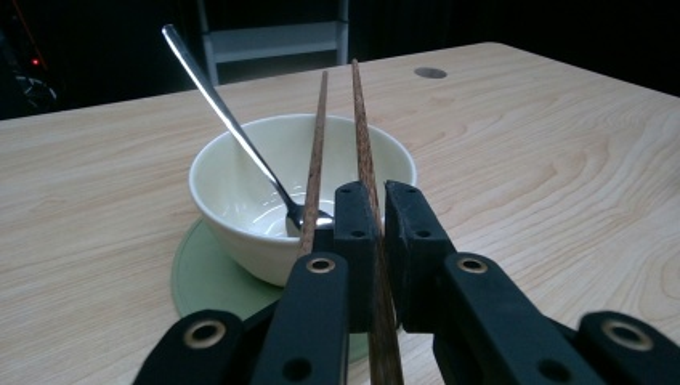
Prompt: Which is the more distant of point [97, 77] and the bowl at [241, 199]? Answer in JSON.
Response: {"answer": "point [97, 77]"}

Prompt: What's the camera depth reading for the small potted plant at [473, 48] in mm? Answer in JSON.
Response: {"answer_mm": null}

